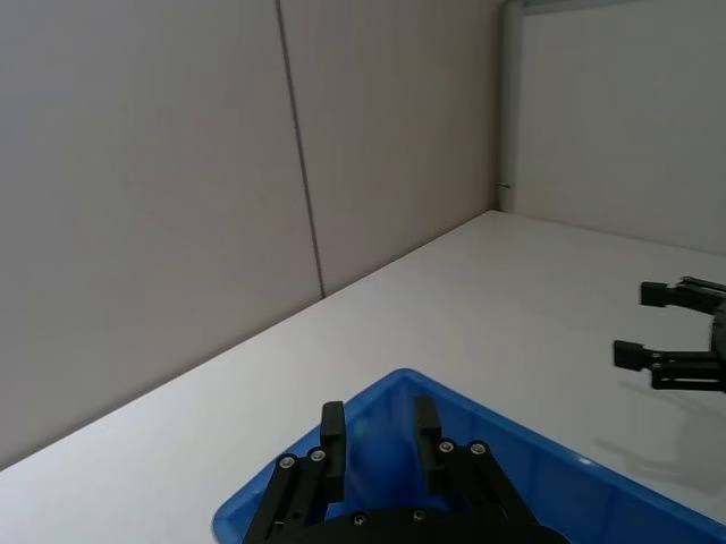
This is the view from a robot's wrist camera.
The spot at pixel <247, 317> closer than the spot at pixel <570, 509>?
No

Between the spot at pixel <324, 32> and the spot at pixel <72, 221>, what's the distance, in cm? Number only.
33.5

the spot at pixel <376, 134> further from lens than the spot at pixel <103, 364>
Yes

